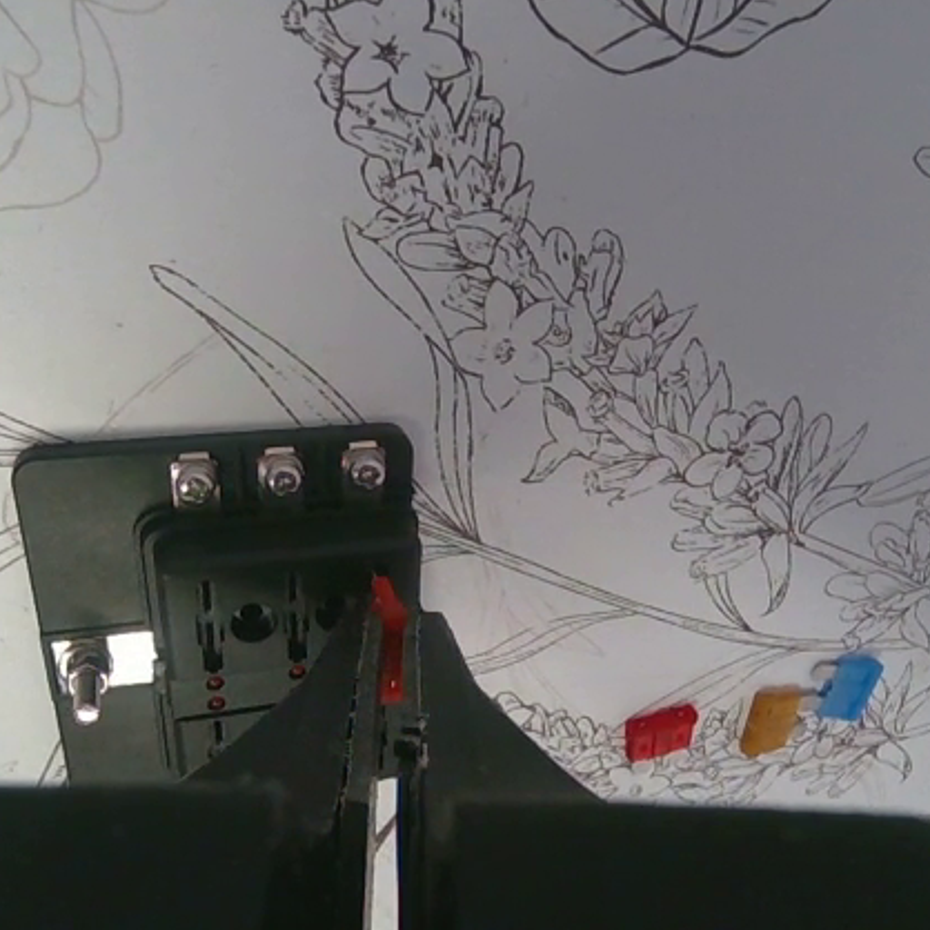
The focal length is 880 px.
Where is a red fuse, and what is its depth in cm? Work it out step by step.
Pixel: (664, 733)
Opposite edges: (625, 742), (694, 724)
Apparent span = √((694 - 625)² + (742 - 724)²) = 71 px
Physical span ≈ 1.9 cm
Distance = focal length × physical span / apparent span = 880 × 1.9 / 71 = 23.5 cm
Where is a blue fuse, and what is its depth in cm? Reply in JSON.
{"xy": [855, 673], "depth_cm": 23.3}
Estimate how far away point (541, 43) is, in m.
0.142
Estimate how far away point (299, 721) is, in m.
0.094
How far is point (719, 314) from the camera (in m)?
0.174
